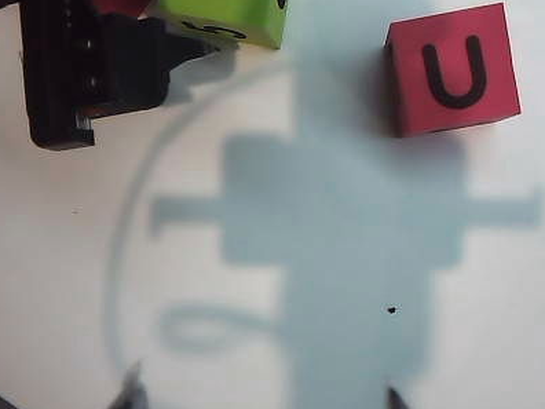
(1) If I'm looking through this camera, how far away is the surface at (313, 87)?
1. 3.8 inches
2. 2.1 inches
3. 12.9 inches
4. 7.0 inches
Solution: 3. 12.9 inches
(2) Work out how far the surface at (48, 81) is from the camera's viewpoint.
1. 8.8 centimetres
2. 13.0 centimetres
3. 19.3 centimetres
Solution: 3. 19.3 centimetres
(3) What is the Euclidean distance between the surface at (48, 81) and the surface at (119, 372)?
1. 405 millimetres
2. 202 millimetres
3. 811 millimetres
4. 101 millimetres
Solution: 2. 202 millimetres
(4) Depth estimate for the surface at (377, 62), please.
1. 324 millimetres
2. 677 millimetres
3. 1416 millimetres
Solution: 1. 324 millimetres
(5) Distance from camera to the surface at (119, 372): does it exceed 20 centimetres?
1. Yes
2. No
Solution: 1. Yes
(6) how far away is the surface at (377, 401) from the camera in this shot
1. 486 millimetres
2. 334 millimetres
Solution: 2. 334 millimetres
